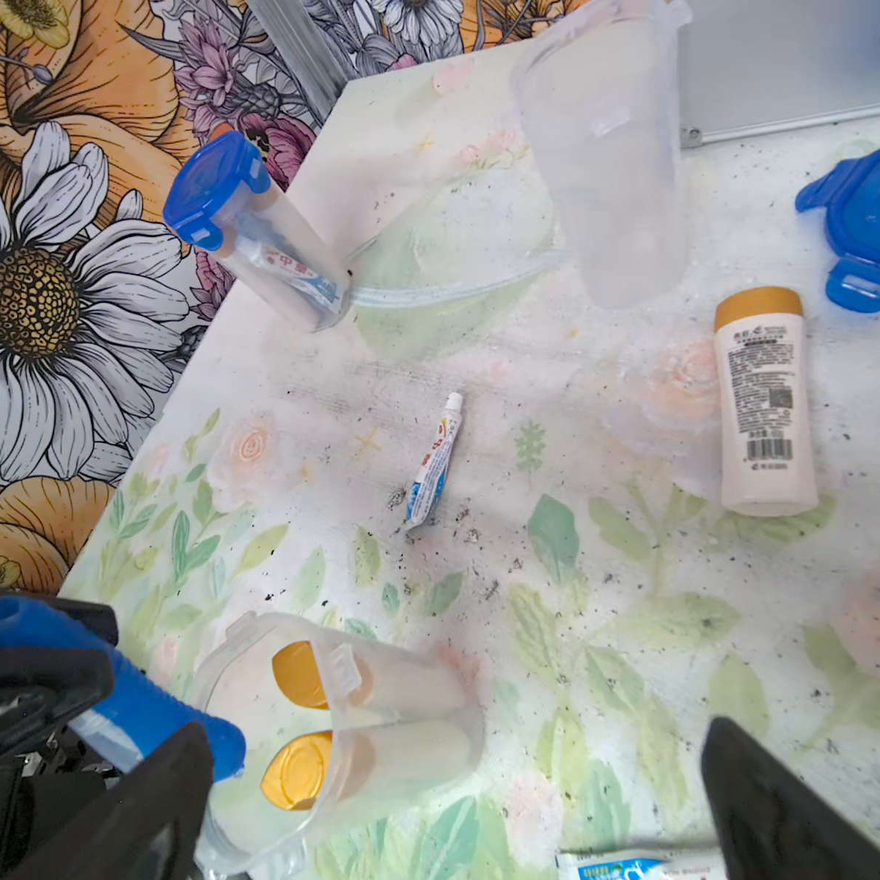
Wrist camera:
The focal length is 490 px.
the blue lid at (x=224, y=166) left-right relation to gripper = Left.
the blue lid at (x=224, y=166) distance along gripper axis = 34.6 centimeters.
the small toothpaste tube at (x=430, y=481) left/right of gripper = Left.
